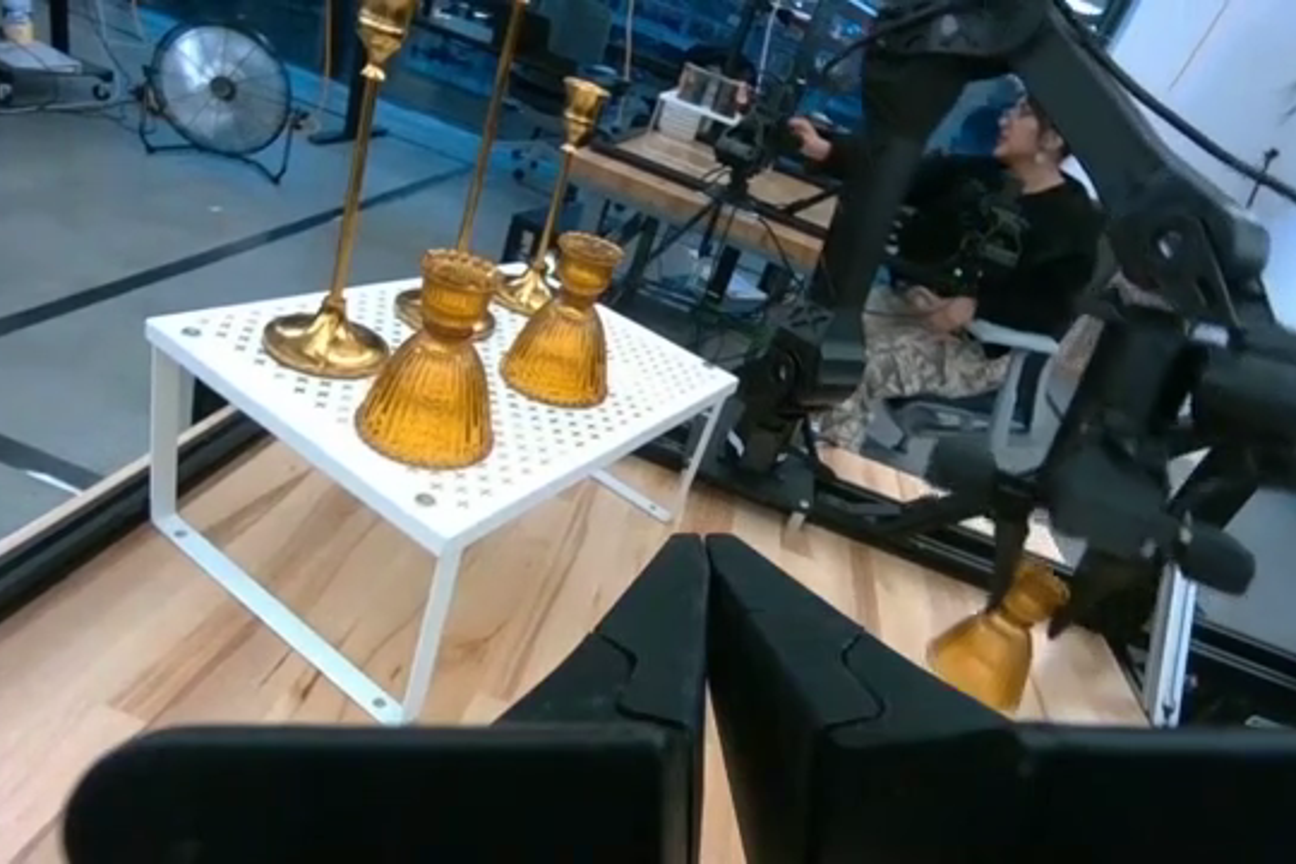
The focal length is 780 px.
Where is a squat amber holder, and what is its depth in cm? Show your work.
Position in the image: (426, 411)
Endpoints: (410, 464), (494, 268)
Span in the image = sqrt((494 - 410)^2 + (464 - 268)^2) = 213 px
Real span ≈ 10.6 cm
Depth = focal length * real span / span in the image = 780 * 10.6 / 213 = 38.8 cm
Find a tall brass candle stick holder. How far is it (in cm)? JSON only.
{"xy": [320, 344], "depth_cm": 43.4}
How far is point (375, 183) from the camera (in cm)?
391.7
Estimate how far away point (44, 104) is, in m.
3.29
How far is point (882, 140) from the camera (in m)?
0.59
